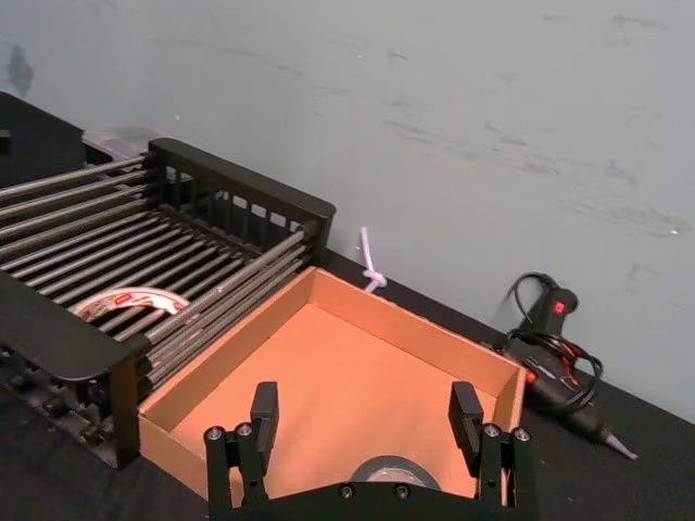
> Please compute the straight-line distance between the spot at pixel (x=214, y=16) and the silver tape located at (x=397, y=473).
0.488 metres
> Along the viewing direction, how far away is the silver tape located at (x=397, y=473)?
0.249 metres
> The spot at pixel (x=627, y=504) — depth?
0.307 metres
> How far back from the lens is the spot at pixel (x=304, y=242)?
0.386 metres
